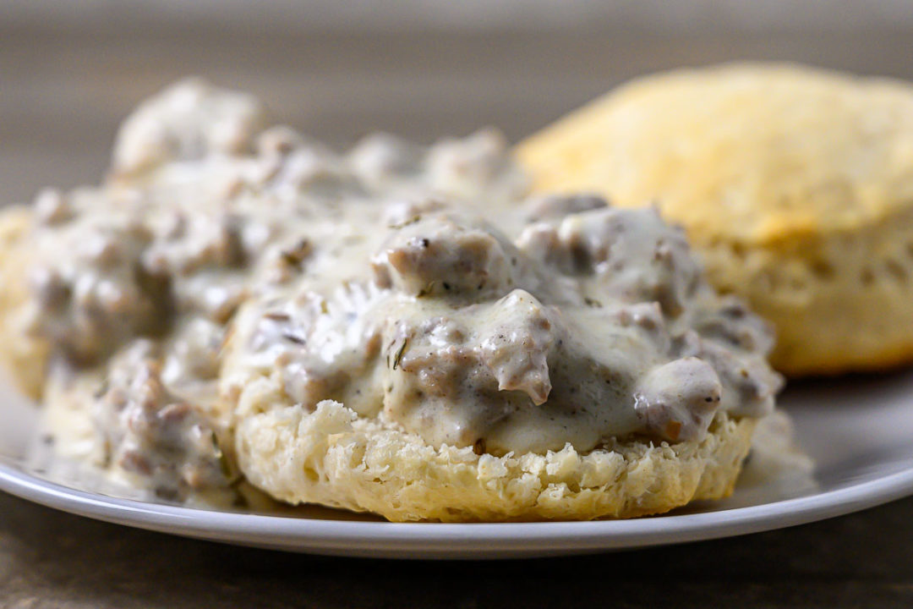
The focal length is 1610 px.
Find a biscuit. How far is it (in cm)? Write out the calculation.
Position in the image: (466, 474)
Opposite edges: (239, 452), (732, 485)
Size in pixels = √((732 - 239)² + (485 - 452)²) = 494 px
Actual size ≈ 7.2 cm
Distance from the camera = focal length · actual size / size in pixels = 1610 · 7.2 / 494 = 23.5 cm
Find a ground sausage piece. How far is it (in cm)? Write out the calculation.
Position in the image: (678, 399)
Opposite edges: (646, 425), (713, 370)
Size in pixels = √((713 - 646)² + (425 - 370)²) = 87 px
Actual size ≈ 1.3 cm
Distance from the camera = focal length · actual size / size in pixels = 1610 · 1.3 / 87 = 24.1 cm
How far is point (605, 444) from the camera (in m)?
0.238
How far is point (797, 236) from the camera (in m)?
0.309
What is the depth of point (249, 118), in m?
0.346
